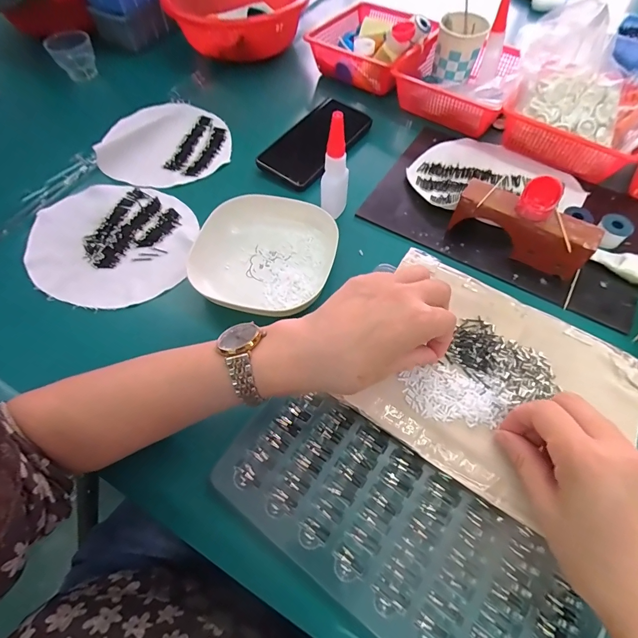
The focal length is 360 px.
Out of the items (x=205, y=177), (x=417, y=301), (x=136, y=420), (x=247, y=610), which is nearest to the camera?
(x=417, y=301)

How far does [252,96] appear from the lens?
2.101 feet

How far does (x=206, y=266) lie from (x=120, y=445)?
0.18 meters

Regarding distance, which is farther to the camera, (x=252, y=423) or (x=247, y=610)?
(x=247, y=610)

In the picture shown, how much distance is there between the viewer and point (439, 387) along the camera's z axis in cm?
29.4

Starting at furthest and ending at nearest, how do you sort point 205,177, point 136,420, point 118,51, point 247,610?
point 118,51 → point 205,177 → point 247,610 → point 136,420

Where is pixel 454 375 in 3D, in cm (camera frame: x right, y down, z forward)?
(11.3, 4.7, 30.0)

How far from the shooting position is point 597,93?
0.42 meters

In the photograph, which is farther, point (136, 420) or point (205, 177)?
point (205, 177)

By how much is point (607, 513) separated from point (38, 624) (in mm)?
446

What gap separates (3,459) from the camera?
197 millimetres

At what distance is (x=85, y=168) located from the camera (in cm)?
46.1

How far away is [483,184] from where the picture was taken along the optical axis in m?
0.37

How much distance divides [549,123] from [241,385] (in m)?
0.46

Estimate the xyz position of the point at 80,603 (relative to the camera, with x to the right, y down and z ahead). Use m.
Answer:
(-0.215, 0.255, 0.323)

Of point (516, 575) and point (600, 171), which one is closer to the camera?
point (516, 575)

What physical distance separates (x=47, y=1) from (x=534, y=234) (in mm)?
746

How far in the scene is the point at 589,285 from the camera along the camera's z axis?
14.46 inches

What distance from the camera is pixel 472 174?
449mm

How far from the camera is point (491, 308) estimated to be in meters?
0.34

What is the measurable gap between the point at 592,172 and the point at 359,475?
0.44 m

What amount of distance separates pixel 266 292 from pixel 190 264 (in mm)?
79

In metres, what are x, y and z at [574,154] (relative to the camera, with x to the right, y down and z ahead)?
(0.303, -0.195, 0.427)
